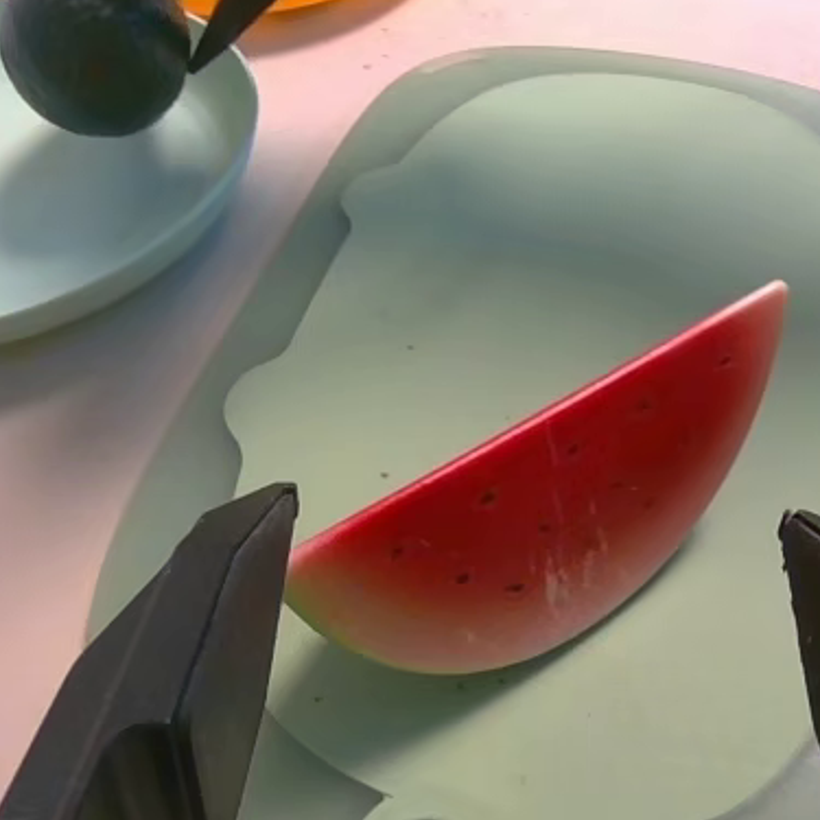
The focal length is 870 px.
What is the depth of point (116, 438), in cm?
25.5
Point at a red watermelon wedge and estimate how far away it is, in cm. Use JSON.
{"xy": [490, 560], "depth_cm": 17.4}
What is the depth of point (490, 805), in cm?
18.7
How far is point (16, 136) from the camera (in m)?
0.334
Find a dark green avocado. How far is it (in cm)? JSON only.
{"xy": [97, 40], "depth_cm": 26.9}
